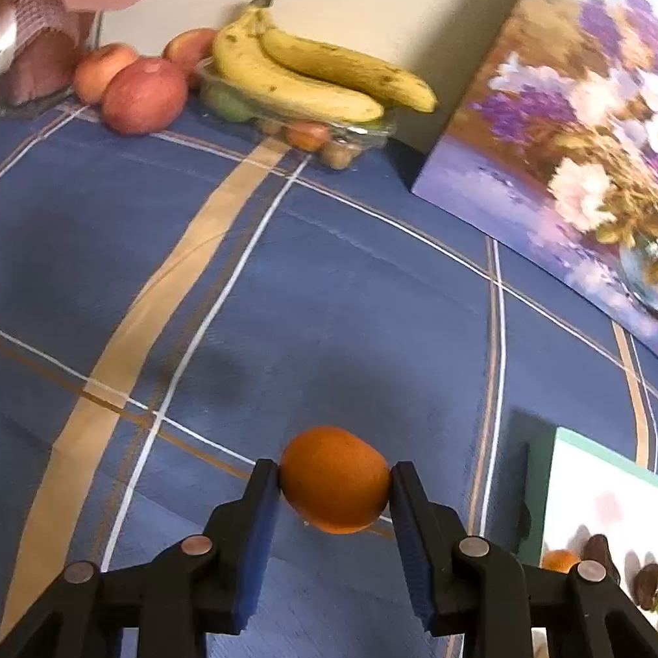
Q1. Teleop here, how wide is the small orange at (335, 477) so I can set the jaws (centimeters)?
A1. Something like 3.3 cm.

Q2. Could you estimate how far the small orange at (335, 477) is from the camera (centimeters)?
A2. Somewhere near 10.5 cm.

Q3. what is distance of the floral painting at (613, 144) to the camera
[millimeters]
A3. It's about 259 mm away.

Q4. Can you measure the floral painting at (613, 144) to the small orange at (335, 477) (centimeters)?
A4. approx 38.8 cm

